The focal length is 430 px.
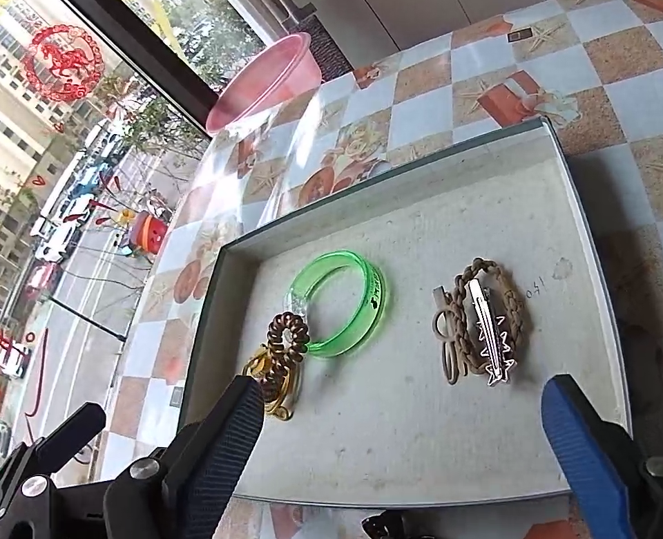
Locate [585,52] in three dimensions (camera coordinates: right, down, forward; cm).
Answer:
(20.4, -18.4, 27.3)

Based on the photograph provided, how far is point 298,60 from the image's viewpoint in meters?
0.97

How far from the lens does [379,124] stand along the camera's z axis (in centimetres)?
39.0

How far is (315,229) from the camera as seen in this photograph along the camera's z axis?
34.3 cm

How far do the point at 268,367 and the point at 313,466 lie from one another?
0.09 metres

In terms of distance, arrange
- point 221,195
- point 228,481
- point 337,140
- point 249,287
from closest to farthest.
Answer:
point 228,481 < point 249,287 < point 337,140 < point 221,195

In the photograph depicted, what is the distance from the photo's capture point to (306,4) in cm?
128.1

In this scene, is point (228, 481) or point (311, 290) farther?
point (311, 290)

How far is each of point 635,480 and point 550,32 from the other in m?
0.39

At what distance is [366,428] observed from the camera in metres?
0.23

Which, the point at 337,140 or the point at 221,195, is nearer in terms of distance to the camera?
the point at 337,140

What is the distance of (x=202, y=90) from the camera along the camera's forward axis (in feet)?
3.98

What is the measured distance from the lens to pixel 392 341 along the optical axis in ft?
0.83

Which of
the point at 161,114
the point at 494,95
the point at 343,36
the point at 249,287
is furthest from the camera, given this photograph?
the point at 343,36

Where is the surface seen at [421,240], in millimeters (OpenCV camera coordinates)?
(60, -19, 279)

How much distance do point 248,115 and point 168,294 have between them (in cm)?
63.2

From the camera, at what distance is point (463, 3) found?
3.961 feet

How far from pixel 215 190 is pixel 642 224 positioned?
0.47m

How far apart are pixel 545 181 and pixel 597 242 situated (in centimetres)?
5.9

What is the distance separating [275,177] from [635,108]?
0.36 m

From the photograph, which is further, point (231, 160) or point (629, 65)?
point (231, 160)

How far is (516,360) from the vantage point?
19.7cm

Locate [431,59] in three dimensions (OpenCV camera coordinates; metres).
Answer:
(0.099, -0.223, 0.402)
